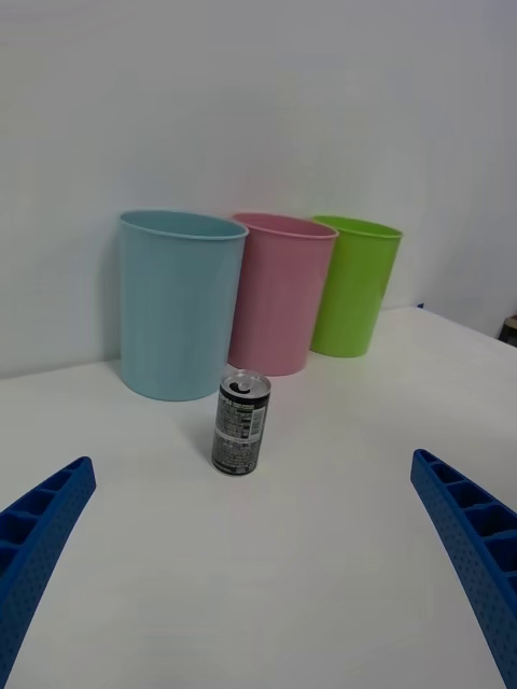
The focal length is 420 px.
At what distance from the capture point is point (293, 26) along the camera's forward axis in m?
0.598

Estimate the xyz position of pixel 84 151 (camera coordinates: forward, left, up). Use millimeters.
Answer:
(509, 209, 237)

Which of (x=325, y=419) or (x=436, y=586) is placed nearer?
(x=436, y=586)

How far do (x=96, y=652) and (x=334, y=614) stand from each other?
0.570 ft

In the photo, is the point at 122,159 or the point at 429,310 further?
the point at 429,310

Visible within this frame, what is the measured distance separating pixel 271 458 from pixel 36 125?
461 millimetres

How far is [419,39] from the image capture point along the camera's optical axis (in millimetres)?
744

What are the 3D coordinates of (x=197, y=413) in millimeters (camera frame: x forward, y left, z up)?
(553, 77, -88)

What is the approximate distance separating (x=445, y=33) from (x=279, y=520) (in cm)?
89.4

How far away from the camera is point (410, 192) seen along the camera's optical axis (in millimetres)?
904

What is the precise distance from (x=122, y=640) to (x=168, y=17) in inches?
24.95

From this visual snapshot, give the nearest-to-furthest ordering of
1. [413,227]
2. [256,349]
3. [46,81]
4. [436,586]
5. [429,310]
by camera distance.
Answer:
[436,586] < [46,81] < [256,349] < [413,227] < [429,310]

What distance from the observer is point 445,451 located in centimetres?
53.9

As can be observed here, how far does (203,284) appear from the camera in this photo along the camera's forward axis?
1.653 ft

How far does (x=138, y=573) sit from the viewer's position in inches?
13.23

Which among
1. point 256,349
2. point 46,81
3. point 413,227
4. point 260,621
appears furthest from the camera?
point 413,227

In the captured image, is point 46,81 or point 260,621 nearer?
point 260,621

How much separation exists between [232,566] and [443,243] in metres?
0.976

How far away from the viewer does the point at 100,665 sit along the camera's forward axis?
0.898 ft

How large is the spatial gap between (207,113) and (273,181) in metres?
0.153

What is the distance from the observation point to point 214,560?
35.6 centimetres

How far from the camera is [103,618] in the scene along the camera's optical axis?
0.301 m

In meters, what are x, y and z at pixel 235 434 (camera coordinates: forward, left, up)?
(0.431, 0.022, -0.089)
